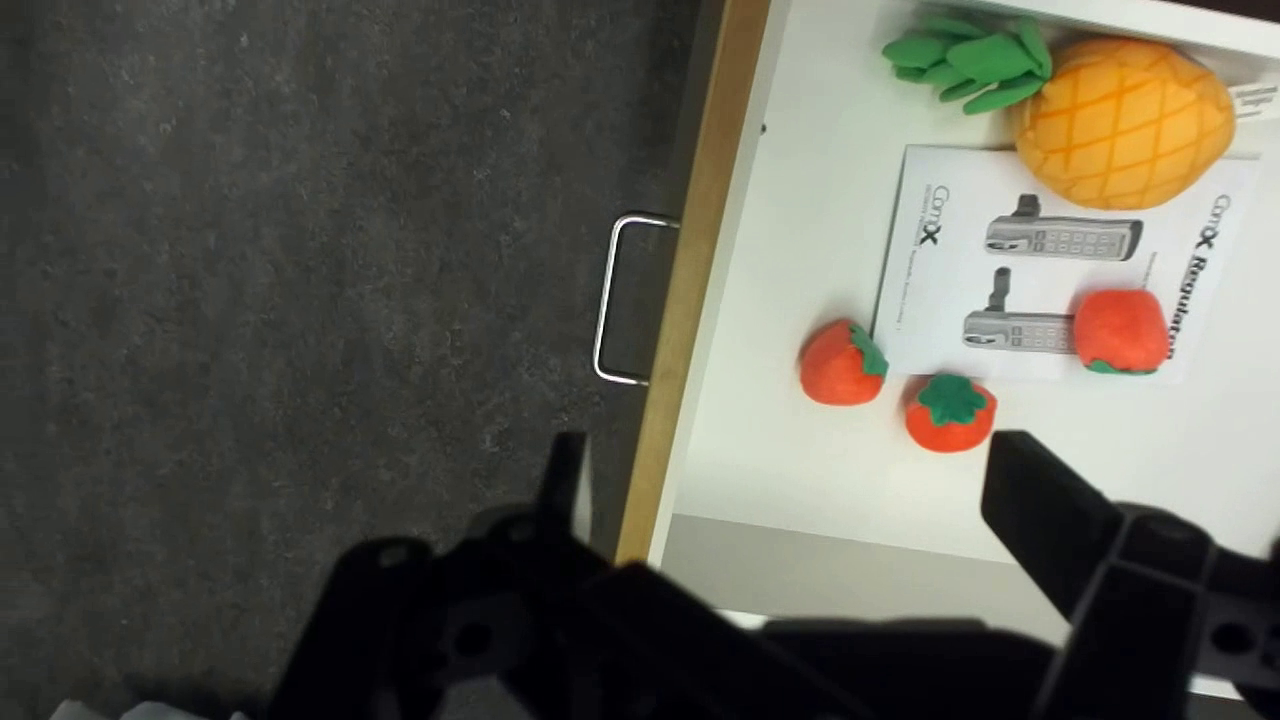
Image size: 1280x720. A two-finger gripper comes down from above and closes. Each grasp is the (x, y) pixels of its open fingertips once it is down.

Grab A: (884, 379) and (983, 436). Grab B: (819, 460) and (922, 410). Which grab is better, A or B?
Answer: A

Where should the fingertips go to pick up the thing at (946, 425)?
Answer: [[890, 430], [996, 370]]

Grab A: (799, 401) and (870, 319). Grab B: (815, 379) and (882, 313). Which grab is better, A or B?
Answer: A

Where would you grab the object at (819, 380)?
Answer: [[786, 352], [895, 366]]

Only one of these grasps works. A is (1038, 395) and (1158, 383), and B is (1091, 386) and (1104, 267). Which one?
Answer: B

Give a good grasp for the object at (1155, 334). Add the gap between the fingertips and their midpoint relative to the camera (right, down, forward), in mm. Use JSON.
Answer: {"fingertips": [[1112, 381], [1114, 268]], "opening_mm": 80, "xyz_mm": [296, -21, 460]}

